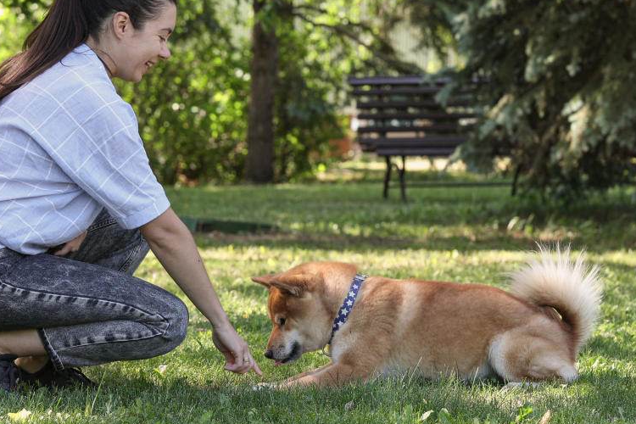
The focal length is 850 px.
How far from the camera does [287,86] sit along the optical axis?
16666 mm

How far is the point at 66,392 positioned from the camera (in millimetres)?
3297

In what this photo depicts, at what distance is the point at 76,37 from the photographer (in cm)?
318

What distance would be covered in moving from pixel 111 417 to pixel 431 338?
143 centimetres

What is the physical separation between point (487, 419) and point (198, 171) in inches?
554

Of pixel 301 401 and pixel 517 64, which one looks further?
pixel 517 64

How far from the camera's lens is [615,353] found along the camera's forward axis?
4172 mm

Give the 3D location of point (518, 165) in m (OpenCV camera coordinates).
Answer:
(2.10, -0.48, 8.89)

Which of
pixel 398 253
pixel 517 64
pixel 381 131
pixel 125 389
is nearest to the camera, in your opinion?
pixel 125 389

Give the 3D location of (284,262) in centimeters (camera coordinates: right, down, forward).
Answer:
(-27, 41, 678)

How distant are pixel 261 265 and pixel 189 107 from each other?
991 cm

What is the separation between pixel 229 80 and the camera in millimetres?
16583

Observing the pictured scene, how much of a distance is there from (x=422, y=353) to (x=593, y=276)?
2.75ft

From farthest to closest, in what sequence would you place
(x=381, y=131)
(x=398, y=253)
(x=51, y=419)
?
(x=381, y=131)
(x=398, y=253)
(x=51, y=419)

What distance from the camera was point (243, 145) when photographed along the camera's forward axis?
55.7 ft

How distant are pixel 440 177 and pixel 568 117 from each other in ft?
28.2

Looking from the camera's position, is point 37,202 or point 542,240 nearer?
point 37,202

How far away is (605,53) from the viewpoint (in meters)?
8.11

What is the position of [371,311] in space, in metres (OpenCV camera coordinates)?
(0.24, 0.44, 3.74)

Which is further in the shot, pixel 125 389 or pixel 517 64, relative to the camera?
pixel 517 64

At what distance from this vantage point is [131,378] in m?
3.63

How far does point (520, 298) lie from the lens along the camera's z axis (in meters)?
3.85

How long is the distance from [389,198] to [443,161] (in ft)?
29.3
